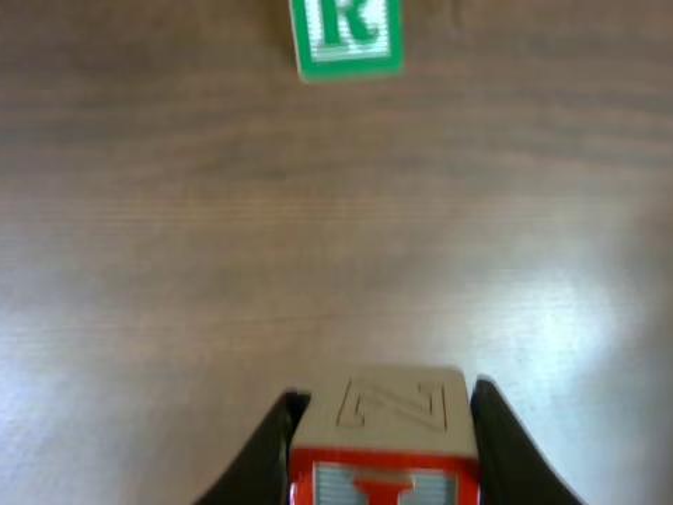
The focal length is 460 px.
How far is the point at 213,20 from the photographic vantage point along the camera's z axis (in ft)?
0.510

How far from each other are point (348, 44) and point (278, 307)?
0.361 ft

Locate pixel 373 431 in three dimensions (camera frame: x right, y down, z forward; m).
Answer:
(0.006, 0.030, 0.076)

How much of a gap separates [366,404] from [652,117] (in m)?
0.180

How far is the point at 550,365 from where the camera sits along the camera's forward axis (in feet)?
0.729

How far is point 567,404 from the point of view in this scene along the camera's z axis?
23.3 cm

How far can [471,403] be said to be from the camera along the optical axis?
0.275 feet

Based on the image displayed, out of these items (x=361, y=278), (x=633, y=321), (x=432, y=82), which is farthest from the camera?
(x=633, y=321)

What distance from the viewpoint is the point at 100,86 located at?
161mm

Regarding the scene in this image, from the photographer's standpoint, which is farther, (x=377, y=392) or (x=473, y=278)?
(x=473, y=278)

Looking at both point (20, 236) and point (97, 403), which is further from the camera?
point (97, 403)

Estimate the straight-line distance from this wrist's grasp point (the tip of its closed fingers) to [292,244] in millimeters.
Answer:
103

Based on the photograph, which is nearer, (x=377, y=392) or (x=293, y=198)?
(x=377, y=392)

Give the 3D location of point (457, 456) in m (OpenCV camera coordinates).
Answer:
(0.019, 0.032, 0.070)

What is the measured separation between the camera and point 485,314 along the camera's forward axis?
0.208m

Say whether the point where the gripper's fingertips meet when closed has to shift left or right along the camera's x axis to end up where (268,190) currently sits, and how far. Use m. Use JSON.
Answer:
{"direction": "left", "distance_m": 0.033}

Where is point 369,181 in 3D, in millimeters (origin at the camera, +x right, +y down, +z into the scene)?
(13, -28, 180)

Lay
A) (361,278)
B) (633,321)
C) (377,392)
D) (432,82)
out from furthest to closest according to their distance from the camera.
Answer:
(633,321) > (361,278) > (432,82) > (377,392)

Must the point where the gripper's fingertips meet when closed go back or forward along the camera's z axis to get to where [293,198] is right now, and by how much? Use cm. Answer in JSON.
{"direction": "forward", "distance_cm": 8.5}

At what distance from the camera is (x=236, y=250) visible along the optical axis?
186 millimetres

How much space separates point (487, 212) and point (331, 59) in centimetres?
9.4

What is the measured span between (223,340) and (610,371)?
0.196 metres

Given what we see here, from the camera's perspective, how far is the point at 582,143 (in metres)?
0.180

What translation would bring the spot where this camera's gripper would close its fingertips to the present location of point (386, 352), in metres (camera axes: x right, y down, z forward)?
(0.016, 0.013, 0.116)

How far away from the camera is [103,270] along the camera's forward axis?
18.5 cm

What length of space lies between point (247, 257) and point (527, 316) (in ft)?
0.432

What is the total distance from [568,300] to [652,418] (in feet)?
0.347
